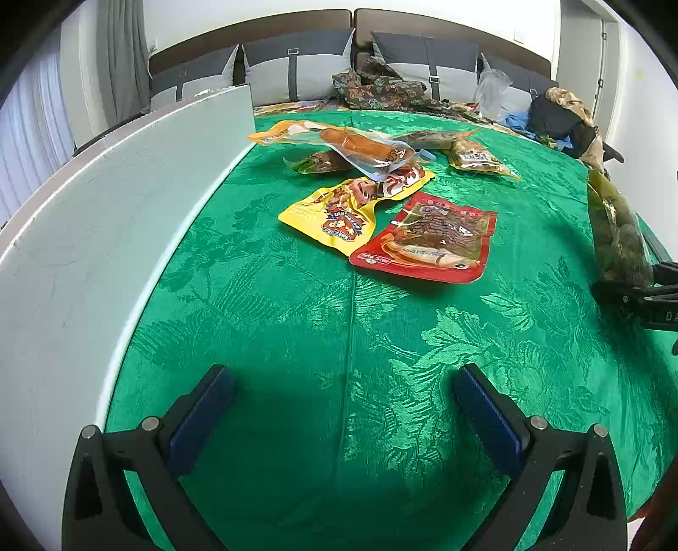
point <324, 435> depth value	98 millimetres
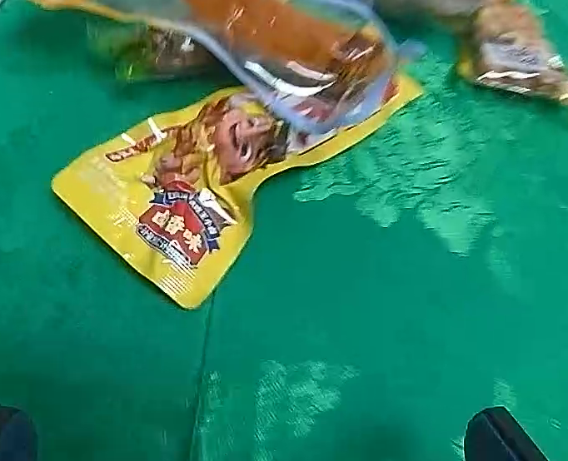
point <145, 138> depth value	178 millimetres
